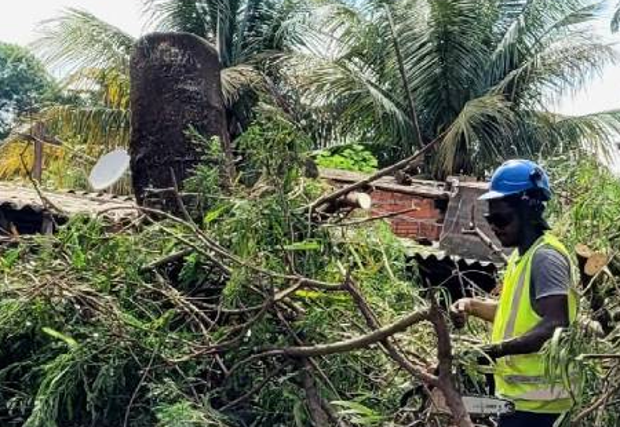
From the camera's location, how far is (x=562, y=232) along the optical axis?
5.09m

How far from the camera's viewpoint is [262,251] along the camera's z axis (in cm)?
492

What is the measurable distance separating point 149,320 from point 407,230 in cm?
510

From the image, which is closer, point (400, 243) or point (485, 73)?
point (400, 243)

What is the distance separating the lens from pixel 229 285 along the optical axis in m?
4.77

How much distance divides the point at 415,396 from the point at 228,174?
1287mm

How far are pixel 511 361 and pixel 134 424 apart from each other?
1.43 meters

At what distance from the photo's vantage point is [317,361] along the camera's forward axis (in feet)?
15.8

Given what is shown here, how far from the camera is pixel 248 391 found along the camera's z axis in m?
4.73

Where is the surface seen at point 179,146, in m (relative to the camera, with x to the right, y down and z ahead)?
(-0.60, -0.30, 5.94)

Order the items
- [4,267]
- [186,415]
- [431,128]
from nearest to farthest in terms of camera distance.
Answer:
[186,415] → [4,267] → [431,128]

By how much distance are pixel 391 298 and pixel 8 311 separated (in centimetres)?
152

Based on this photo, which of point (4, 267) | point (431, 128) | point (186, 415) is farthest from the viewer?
point (431, 128)

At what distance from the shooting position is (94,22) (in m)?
22.2

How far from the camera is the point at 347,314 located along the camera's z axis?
491cm

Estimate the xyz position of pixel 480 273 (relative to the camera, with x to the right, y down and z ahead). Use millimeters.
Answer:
(1176, 417, 8968)

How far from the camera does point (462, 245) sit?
822 cm

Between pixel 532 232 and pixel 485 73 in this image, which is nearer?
pixel 532 232

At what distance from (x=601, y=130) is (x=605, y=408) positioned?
1590 centimetres

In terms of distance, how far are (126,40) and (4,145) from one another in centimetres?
442

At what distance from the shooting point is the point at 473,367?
4.94m

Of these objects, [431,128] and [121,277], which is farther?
[431,128]

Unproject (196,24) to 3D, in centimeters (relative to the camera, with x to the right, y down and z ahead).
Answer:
(-196, -324, 2239)
